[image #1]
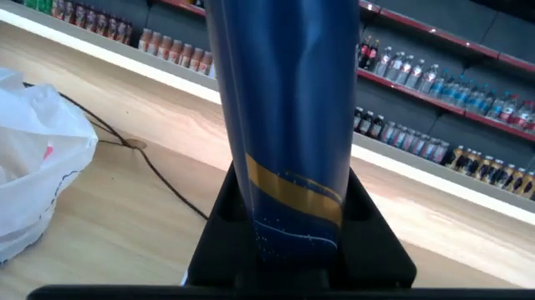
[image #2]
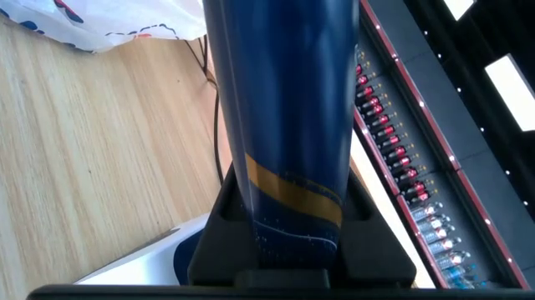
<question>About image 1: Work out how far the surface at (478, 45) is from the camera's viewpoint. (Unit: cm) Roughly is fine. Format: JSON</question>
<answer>{"value_cm": 154}</answer>
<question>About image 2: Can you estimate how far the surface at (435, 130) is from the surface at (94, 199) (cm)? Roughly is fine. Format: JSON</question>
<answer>{"value_cm": 176}</answer>
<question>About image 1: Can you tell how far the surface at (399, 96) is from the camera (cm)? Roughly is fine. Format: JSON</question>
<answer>{"value_cm": 175}</answer>
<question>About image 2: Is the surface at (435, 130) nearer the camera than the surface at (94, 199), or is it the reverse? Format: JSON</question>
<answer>{"value": "surface at (94, 199)"}</answer>
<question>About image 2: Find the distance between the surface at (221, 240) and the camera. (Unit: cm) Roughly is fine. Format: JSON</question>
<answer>{"value_cm": 7}</answer>
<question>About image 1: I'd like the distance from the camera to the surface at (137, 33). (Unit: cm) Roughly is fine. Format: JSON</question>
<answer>{"value_cm": 175}</answer>
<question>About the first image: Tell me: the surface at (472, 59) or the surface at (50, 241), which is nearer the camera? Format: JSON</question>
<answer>{"value": "surface at (50, 241)"}</answer>
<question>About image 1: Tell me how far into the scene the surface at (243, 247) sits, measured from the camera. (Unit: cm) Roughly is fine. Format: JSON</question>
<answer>{"value_cm": 7}</answer>
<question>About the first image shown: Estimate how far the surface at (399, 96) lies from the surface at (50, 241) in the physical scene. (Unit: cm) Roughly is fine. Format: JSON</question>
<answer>{"value_cm": 187}</answer>
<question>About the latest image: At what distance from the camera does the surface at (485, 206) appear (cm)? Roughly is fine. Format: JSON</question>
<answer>{"value_cm": 158}</answer>
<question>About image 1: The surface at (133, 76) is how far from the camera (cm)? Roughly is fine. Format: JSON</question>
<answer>{"value_cm": 51}</answer>
